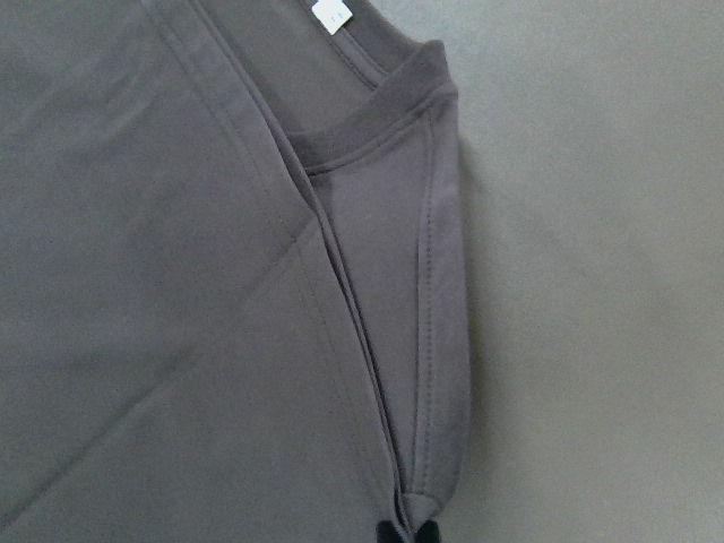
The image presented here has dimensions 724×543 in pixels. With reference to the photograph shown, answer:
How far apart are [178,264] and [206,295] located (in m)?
0.02

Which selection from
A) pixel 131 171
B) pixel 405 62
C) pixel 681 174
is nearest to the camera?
pixel 681 174

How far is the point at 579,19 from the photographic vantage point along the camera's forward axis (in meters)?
0.21

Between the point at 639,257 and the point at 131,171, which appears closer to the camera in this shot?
the point at 639,257

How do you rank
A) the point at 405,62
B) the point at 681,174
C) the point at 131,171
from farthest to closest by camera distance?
the point at 131,171 → the point at 405,62 → the point at 681,174

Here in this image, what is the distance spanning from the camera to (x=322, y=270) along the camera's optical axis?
0.23 metres

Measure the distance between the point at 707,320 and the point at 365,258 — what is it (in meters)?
0.13

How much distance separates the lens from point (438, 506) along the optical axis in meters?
0.17

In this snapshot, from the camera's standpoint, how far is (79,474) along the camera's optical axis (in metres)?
0.24

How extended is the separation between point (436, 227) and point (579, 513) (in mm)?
122

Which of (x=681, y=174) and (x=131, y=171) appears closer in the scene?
(x=681, y=174)

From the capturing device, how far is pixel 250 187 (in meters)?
0.24

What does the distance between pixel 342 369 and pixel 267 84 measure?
0.13m

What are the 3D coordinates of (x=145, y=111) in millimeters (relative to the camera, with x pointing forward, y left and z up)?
(250, 104, 76)

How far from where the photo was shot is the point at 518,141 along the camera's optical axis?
0.702ft

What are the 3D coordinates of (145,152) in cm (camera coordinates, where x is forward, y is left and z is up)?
(24.8, 10.4, 5.6)

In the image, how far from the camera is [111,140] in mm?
253

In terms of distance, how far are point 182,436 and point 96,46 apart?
0.19m

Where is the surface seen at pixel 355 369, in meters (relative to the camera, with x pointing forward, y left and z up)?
(0.214, 0.003, -0.041)

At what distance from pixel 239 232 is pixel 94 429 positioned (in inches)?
4.50

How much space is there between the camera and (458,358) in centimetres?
19.1

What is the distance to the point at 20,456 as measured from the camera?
0.24 meters
